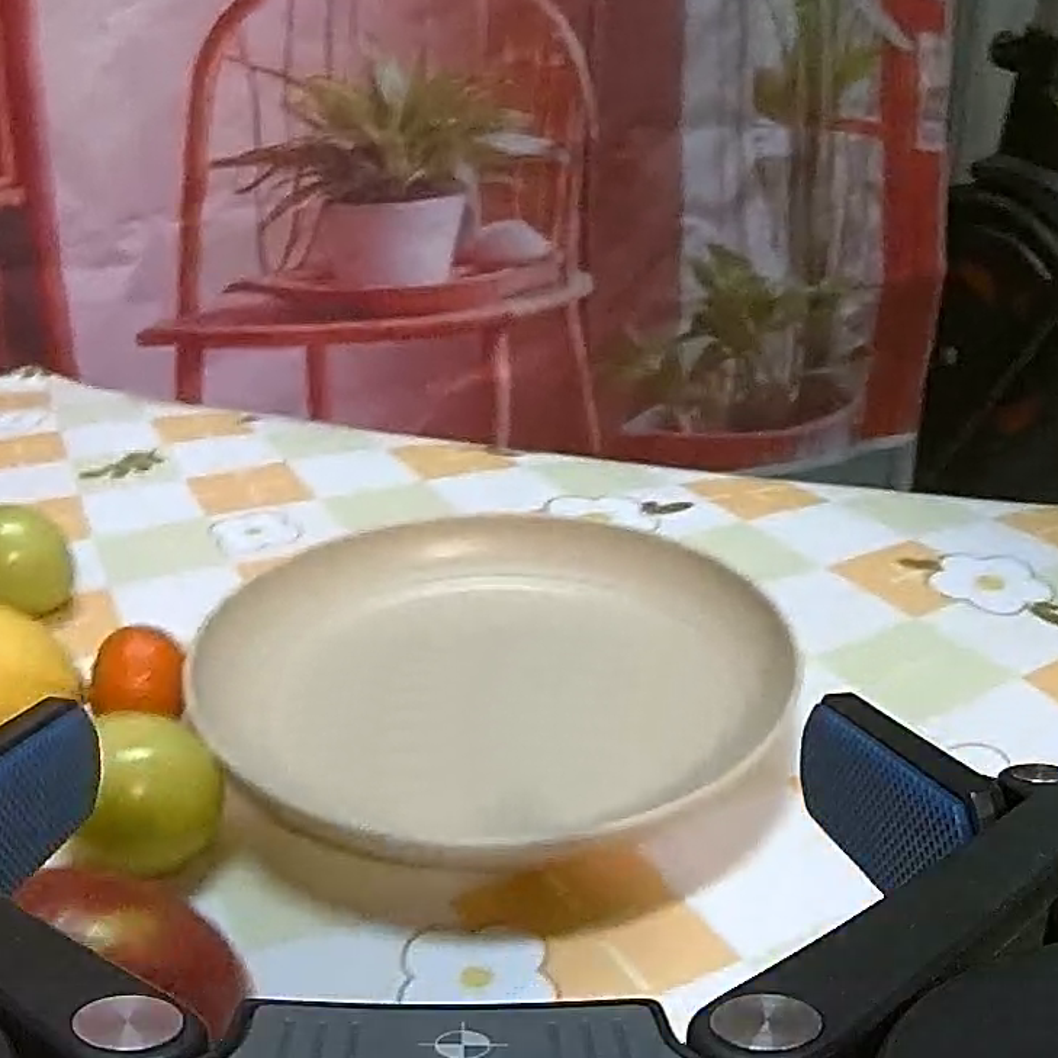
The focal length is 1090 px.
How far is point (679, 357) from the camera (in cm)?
118.9
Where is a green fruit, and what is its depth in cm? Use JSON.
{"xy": [10, 547], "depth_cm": 40.0}
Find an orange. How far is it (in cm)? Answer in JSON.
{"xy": [140, 665], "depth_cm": 32.8}
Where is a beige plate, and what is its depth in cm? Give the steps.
Position in the image: (454, 691)
Opposite edges: (187, 699), (797, 683)
Apparent size = √((797 − 187)² + (699 − 683)²) = 610 px
Actual size ≈ 18.9 cm
Distance = focal length × actual size ÷ apparent size = 1090 × 18.9 ÷ 610 = 33.8 cm
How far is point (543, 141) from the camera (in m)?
1.048
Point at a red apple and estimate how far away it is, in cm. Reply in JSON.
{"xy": [140, 926], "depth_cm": 19.3}
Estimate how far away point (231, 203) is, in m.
0.962
